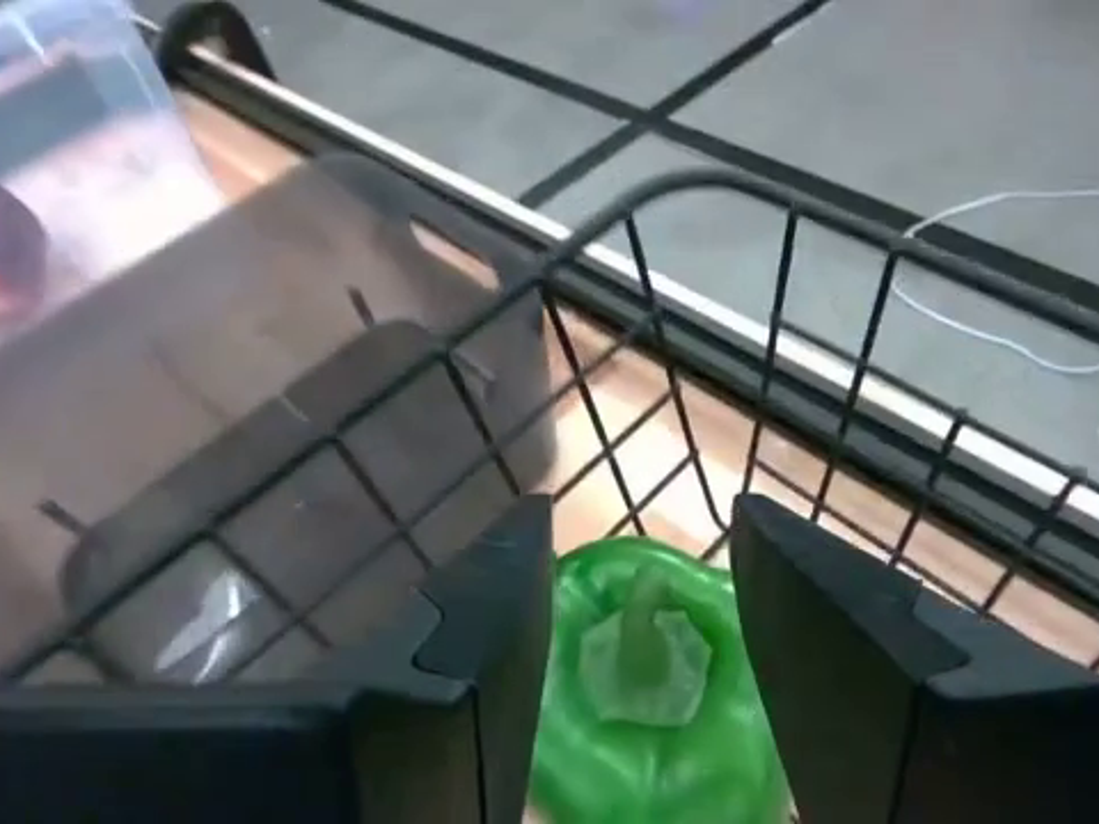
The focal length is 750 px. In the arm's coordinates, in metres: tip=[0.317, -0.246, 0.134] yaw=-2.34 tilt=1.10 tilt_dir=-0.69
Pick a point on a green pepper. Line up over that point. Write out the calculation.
Green pepper: at (655, 747)
Where the gripper would land: (685, 685)
Offset right in the picture ≈ -0.007 m
Offset up in the picture ≈ -0.011 m
Picture right, in the arm's axes = (cos(yaw), sin(yaw)) = (cos(-2.34), sin(-2.34)) = (-0.696, -0.718)
Picture up, in the arm's axes = (-sin(yaw), cos(yaw)) = (0.718, -0.696)
Move = offset right × picture right + offset up × picture up = -0.007 × (-0.696, -0.718) + (-0.011) × (0.718, -0.696) = (-0.003, 0.013) m
New position = tip + move = (0.317, -0.246) + (-0.003, 0.013) = (0.314, -0.233) m
Distance to move = √((-0.003)² + 0.013²) = 0.013 m
Lined up before the move (within 0.02 m)? 0.013 < 0.02, so yes
